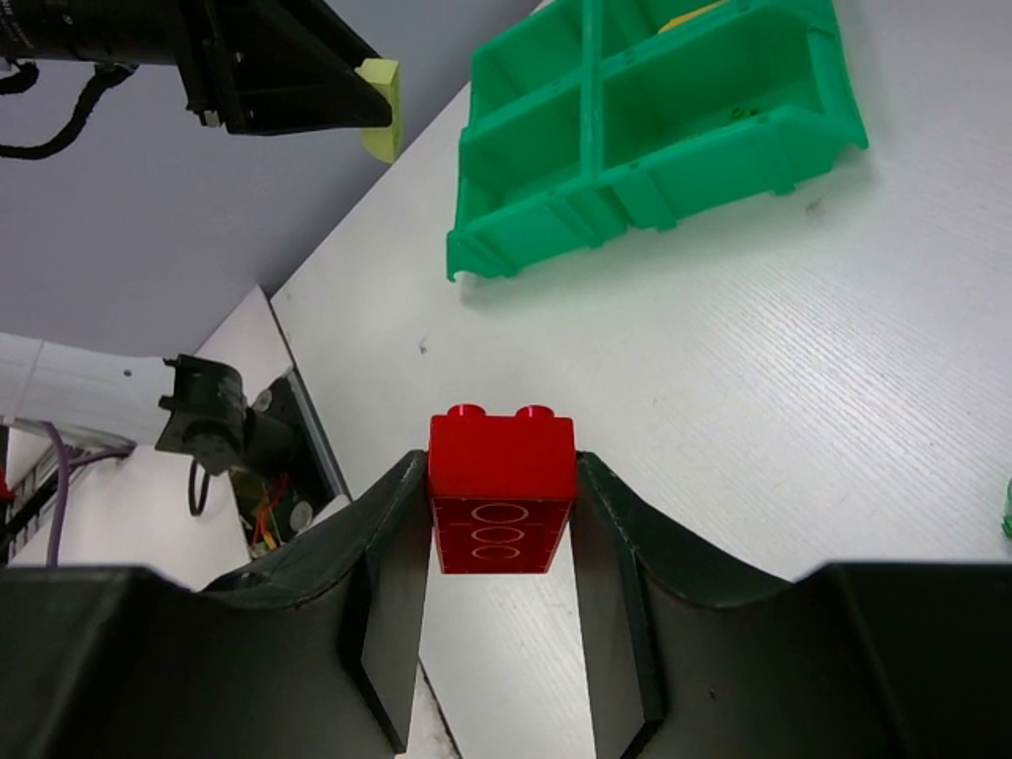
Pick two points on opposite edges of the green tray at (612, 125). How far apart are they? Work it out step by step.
True span ≈ 32.0 cm
Edges: (460, 159), (841, 47)
Apparent span = √((841 - 460)² + (159 - 47)²) = 397 px
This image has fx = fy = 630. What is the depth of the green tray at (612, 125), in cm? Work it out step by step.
Distance from the camera = focal length · true span / apparent span = 630 · 32.0 / 397 = 50.8 cm
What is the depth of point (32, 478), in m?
1.00
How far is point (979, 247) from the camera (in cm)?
37.2
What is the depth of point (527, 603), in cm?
44.1
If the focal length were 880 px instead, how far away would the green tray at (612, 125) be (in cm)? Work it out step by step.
Distance from the camera = focal length · true span / apparent span = 880 · 32.0 / 397 = 70.9 cm
